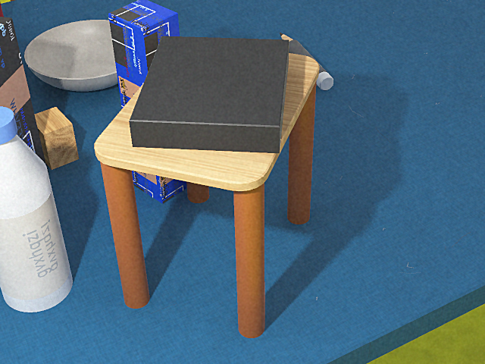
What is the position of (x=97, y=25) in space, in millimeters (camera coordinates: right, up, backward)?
(-180, 194, -927)

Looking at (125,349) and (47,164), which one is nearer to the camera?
(125,349)

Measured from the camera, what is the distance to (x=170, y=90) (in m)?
0.520

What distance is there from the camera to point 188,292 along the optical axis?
0.617 meters

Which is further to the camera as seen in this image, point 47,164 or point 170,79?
point 47,164

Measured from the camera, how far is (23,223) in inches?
21.50

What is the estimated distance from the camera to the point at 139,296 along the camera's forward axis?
1.956ft

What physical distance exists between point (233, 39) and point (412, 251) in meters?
0.242

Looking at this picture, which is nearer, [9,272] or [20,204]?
[20,204]

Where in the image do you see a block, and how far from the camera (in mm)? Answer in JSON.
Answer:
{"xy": [56, 138], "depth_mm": 734}

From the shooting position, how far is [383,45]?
0.936 m

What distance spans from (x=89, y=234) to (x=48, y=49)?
325 mm

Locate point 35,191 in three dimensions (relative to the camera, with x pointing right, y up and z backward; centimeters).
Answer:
(-15.0, -0.7, -54.0)

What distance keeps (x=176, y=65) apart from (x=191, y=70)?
0.014 metres

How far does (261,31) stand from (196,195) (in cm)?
35.0

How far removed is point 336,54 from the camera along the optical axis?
92.2cm

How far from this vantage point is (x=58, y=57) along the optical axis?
908 mm

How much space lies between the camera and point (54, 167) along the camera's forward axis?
750 millimetres
